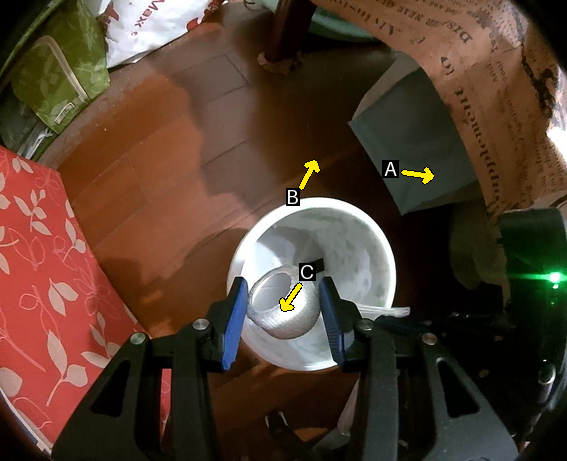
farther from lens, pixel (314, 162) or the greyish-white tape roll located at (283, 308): pixel (314, 162)
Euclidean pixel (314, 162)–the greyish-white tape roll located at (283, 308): 356 millimeters
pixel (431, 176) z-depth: 330 millimeters
